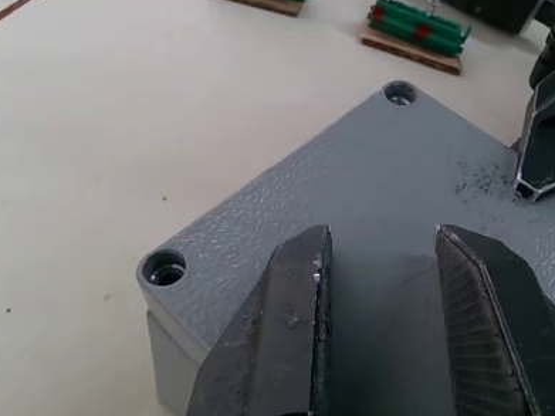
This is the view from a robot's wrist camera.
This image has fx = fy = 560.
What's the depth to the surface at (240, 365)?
Approximately 68 millimetres.
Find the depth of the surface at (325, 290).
Approximately 80 millimetres.
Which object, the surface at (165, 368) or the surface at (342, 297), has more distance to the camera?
The surface at (165, 368).
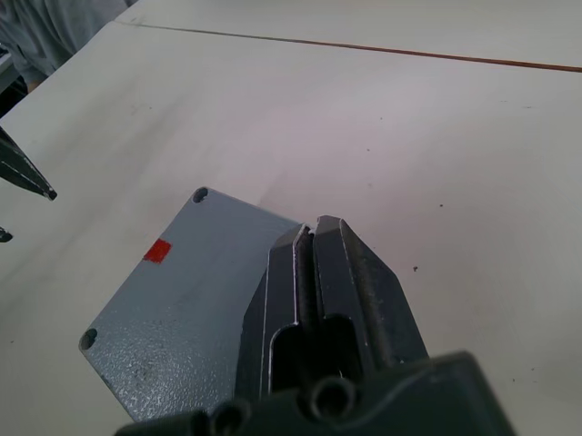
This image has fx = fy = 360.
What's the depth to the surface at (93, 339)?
Approximately 110 millimetres.
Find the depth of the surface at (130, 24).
Approximately 428 millimetres.
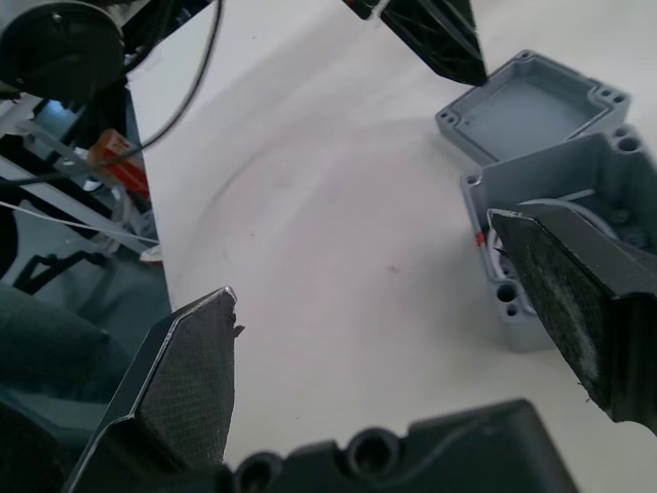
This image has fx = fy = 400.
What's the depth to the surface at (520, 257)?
Approximately 93 millimetres.
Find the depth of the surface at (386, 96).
Approximately 294 millimetres.
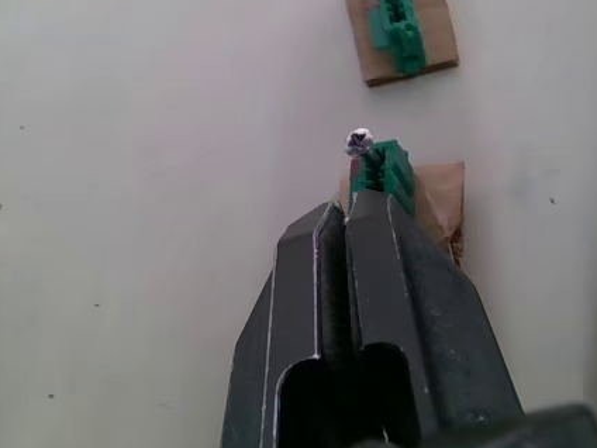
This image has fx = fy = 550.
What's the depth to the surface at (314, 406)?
Approximately 67 millimetres.
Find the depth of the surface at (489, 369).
Approximately 62 millimetres.
